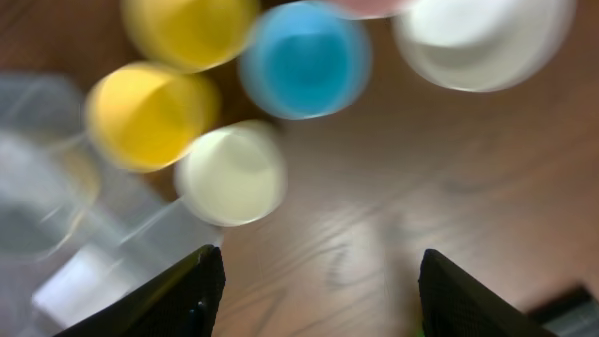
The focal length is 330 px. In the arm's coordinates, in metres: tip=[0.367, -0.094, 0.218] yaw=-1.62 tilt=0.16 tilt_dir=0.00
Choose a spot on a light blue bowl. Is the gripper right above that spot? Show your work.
Light blue bowl: pixel (305, 62)
Going straight down, the gripper lands at: (320, 128)
Gap right in the picture: about -0.012 m
Gap up in the picture: about 0.061 m
Picture right, in the arm's axes = (cos(yaw), sin(yaw)) = (cos(-1.62), sin(-1.62)) = (-0.049, -0.999)
Picture up, in the arm's axes = (-sin(yaw), cos(yaw)) = (0.999, -0.049)
Move = gap right * picture right + gap up * picture up = -0.012 * (-0.049, -0.999) + 0.061 * (0.999, -0.049) = (0.062, 0.009) m
Goal = tip + move = (0.367, -0.094) + (0.062, 0.009) = (0.429, -0.085) m
Length of the move = sqrt(0.062^2 + 0.009^2) = 0.063 m
Lined up (within 0.02 m)? 0.063 >= 0.02, so no
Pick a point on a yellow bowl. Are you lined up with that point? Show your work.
Yellow bowl: pixel (152, 107)
Going straight down, the gripper lands at: (320, 128)
Gap right in the picture: about -0.130 m
Gap up in the picture: about 0.028 m
Picture right, in the arm's axes = (cos(yaw), sin(yaw)) = (cos(-1.62), sin(-1.62)) = (-0.049, -0.999)
Picture up, in the arm's axes = (-sin(yaw), cos(yaw)) = (0.999, -0.049)
Move = gap right * picture right + gap up * picture up = -0.130 * (-0.049, -0.999) + 0.028 * (0.999, -0.049) = (0.034, 0.128) m
Goal = tip + move = (0.367, -0.094) + (0.034, 0.128) = (0.401, 0.034) m
Length of the move = sqrt(0.034^2 + 0.128^2) = 0.132 m
Lined up (within 0.02 m)? 0.132 >= 0.02, so no
